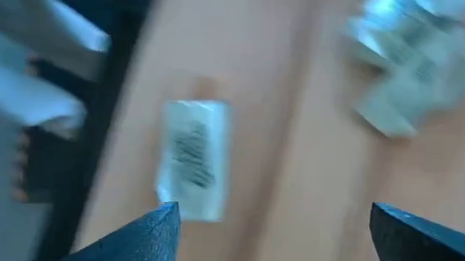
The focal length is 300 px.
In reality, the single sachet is 3.7 cm wide.
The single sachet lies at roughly 15.6 cm from the camera.
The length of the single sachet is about 6.3 cm.
